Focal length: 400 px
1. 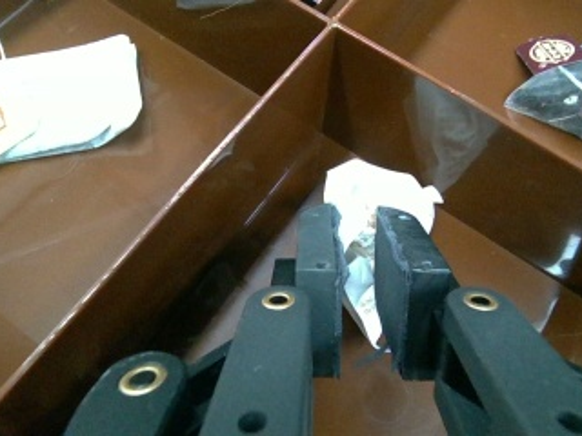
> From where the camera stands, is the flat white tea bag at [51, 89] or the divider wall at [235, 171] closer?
The divider wall.
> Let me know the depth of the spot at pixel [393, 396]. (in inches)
About 4in.
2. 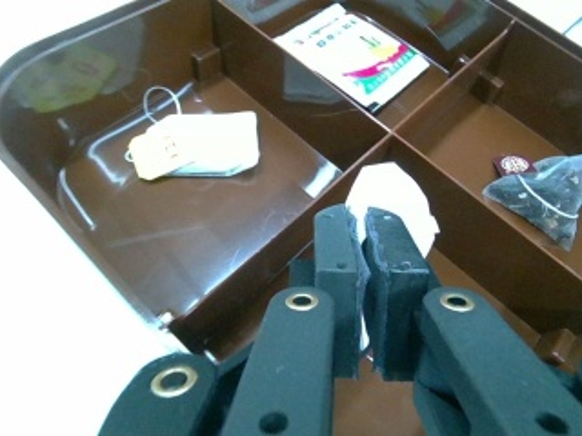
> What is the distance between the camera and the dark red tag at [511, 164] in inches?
About 9in.
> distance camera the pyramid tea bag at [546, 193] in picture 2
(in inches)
About 8in.
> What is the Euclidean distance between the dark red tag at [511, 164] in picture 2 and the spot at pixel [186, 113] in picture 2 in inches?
About 8in.
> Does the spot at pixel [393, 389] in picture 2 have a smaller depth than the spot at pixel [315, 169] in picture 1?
No.
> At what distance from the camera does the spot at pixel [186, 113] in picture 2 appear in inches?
About 9in.
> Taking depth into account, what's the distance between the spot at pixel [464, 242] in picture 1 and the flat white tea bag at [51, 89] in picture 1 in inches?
About 6in.
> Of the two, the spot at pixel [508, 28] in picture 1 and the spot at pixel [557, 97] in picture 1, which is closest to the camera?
The spot at pixel [557, 97] in picture 1.
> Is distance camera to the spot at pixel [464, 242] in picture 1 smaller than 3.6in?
No.
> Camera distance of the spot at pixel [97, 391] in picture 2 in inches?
About 7in.
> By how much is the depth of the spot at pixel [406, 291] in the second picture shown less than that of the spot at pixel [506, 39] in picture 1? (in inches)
3in.
